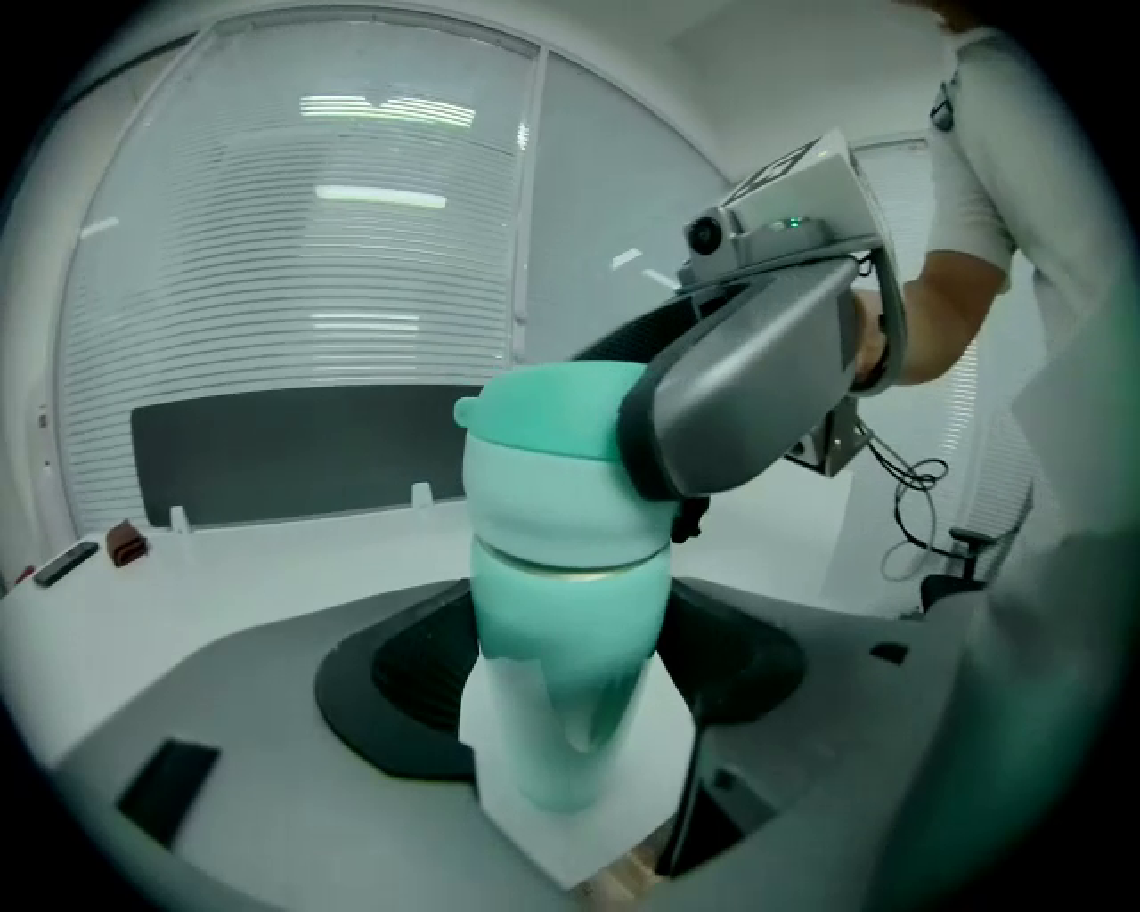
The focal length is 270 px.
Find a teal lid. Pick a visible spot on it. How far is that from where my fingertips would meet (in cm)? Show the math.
Where the fingertips would meet: at (587, 574), depth ≈ 11.0 cm
Teal lid: at (560, 410), depth ≈ 5.3 cm
Forward = object depth - fingertip depth = 5.3 - 11.0 = -5.7 cm
Right of the fingertips ≈ -1.0 cm
Down from the fingertips ≈ -6.1 cm
Straight-line distance = sqrt(forward^2 + right^2 + down^2) = sqrt((-5.7)^2 + (-1.0)^2 + (-6.1)^2) = 8.4 cm
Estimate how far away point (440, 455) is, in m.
0.533
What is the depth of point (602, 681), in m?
0.063
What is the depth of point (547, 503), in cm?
5.3
